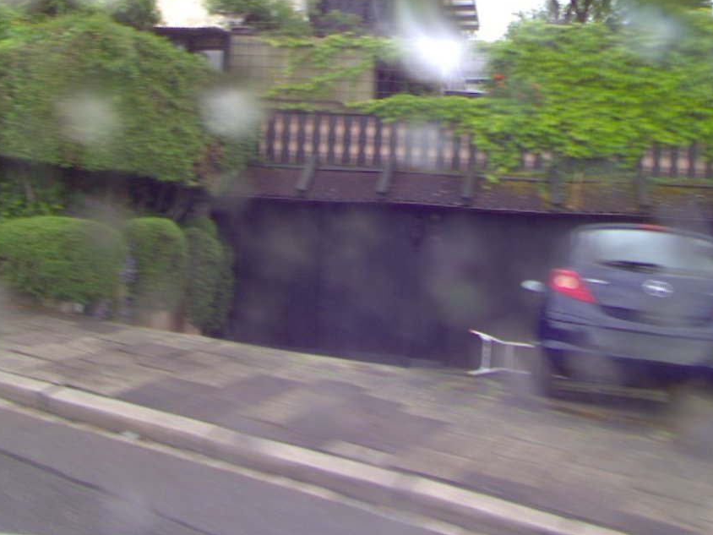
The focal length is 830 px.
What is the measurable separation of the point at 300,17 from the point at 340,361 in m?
5.06

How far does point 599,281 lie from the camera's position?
6.20m

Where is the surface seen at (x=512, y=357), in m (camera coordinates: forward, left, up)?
(11.00, -2.05, -1.12)

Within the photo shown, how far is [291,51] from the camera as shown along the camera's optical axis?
37.3 ft

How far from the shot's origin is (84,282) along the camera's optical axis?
7883mm

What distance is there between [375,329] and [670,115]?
465 centimetres

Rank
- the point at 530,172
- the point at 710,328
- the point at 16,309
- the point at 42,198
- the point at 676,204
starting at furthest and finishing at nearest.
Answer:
the point at 530,172 > the point at 676,204 > the point at 42,198 > the point at 16,309 > the point at 710,328

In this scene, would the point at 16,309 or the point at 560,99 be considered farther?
the point at 560,99

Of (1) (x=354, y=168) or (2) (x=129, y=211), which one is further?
(1) (x=354, y=168)

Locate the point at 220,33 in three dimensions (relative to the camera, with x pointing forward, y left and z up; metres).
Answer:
(13.70, 2.27, 3.75)

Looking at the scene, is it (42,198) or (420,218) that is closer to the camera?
(42,198)

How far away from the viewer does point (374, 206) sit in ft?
36.6

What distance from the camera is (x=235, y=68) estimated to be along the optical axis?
1157 centimetres

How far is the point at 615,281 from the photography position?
613 cm

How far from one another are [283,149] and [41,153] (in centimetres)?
390

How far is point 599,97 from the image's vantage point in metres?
10.5

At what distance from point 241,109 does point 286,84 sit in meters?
0.95

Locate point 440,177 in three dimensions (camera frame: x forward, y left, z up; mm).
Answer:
(10916, -1107, 1145)

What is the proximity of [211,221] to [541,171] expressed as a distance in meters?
4.62

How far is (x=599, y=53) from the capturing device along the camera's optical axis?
10.5 meters

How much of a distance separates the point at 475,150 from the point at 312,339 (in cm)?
334

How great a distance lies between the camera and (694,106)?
33.7 feet

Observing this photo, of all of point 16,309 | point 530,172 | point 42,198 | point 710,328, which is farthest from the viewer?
point 530,172
